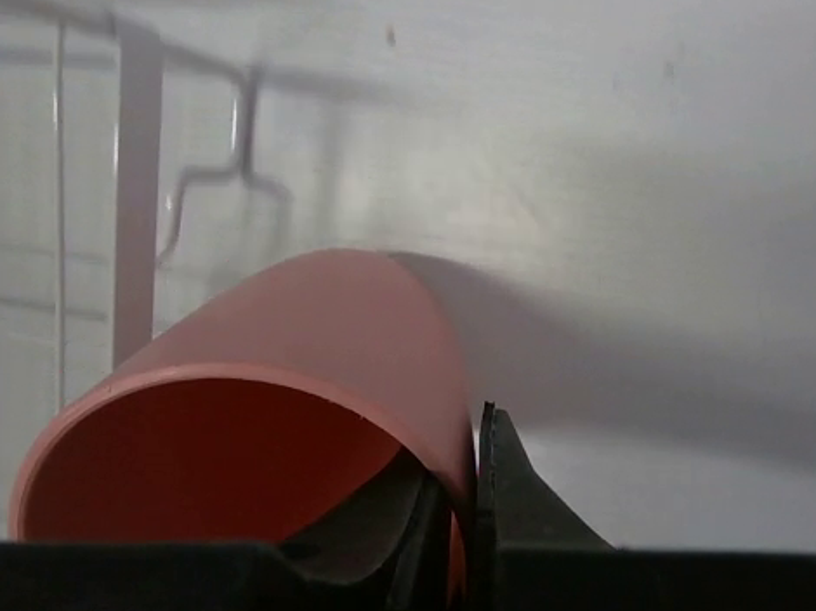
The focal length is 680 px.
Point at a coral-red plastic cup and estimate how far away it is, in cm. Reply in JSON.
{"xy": [254, 415], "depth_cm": 16.3}
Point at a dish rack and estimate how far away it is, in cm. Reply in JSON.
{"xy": [52, 228], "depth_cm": 23.8}
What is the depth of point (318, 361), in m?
0.103
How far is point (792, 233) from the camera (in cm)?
18.2
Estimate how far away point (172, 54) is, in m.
0.217
